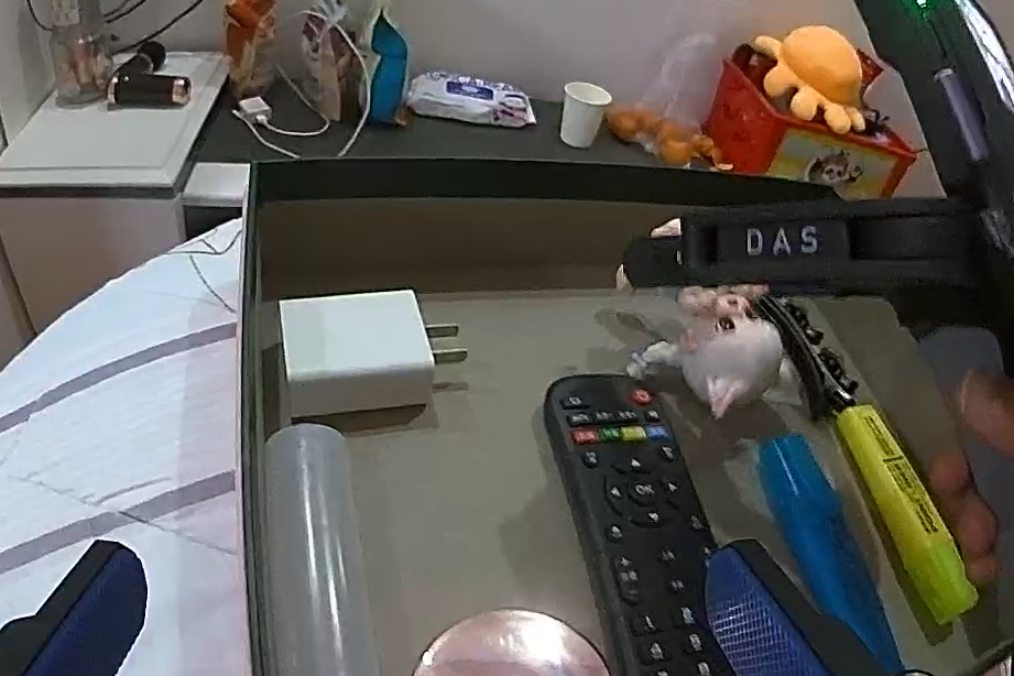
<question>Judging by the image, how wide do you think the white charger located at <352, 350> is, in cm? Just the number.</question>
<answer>4.9</answer>
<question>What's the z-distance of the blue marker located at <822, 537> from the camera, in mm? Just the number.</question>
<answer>200</answer>
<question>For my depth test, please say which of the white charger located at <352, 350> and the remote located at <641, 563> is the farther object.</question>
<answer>white charger</answer>
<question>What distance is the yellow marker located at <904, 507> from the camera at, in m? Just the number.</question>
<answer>0.211</answer>
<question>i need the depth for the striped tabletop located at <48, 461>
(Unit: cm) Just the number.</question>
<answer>20.6</answer>
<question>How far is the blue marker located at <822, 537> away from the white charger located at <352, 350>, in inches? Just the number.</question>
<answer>6.9</answer>
